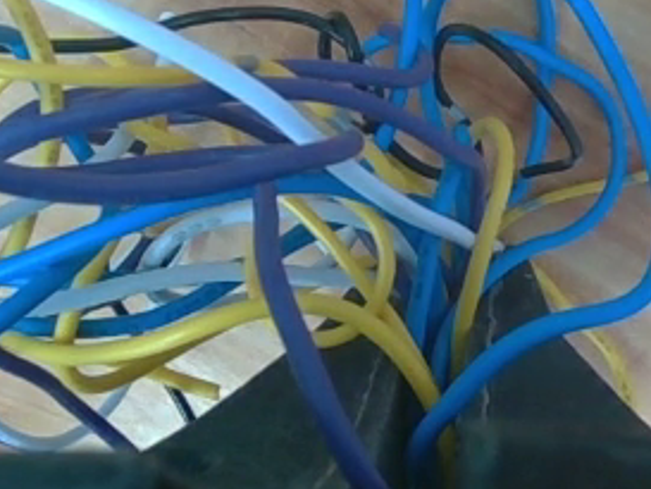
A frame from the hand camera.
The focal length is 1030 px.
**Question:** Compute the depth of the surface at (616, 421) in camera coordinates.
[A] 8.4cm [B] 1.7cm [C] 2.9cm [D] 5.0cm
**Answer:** [A]

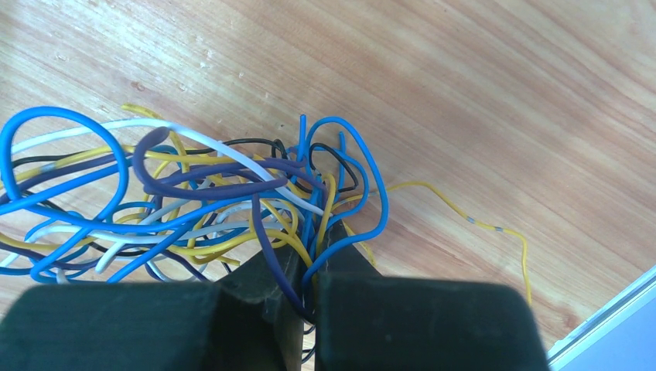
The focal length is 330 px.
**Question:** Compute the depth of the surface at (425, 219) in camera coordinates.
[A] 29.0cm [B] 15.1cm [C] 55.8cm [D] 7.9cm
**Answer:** [B]

